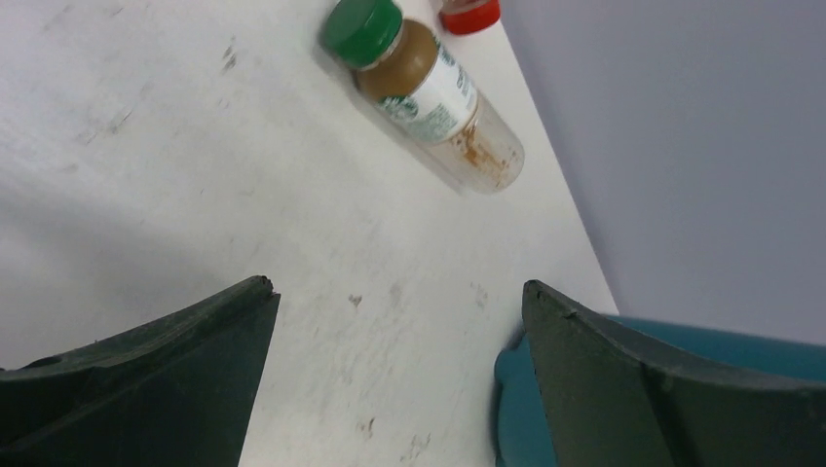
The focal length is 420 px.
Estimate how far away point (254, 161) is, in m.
0.212
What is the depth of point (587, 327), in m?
0.096
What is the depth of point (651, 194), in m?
0.496
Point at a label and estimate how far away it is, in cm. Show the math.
Position in the image: (431, 112)
Edge pixels: (406, 129), (463, 69)
Size in the image = sqrt((463 - 406)**2 + (129 - 69)**2) = 83 px
Actual size ~ 4.8 cm
Depth = focal length * actual size / size in the image = 420 * 4.8 / 83 = 24.3 cm
